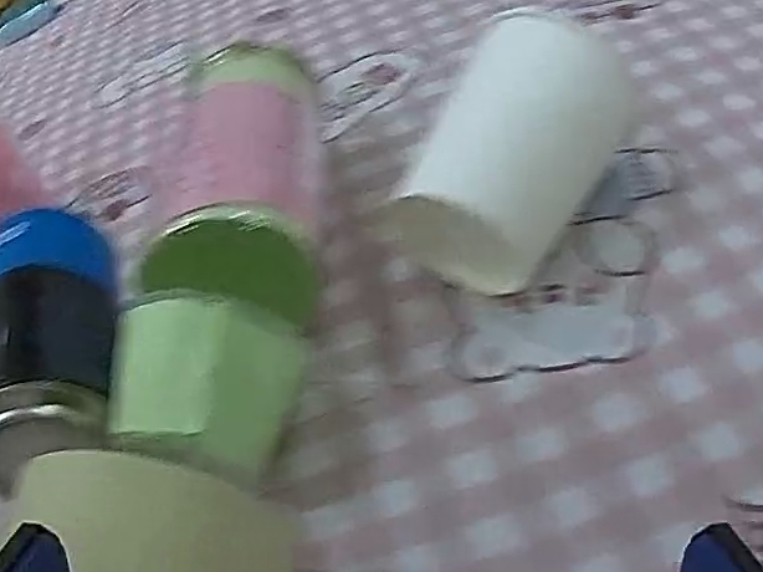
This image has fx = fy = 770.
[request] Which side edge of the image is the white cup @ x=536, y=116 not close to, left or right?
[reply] Left
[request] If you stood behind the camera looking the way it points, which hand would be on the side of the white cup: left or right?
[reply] Right
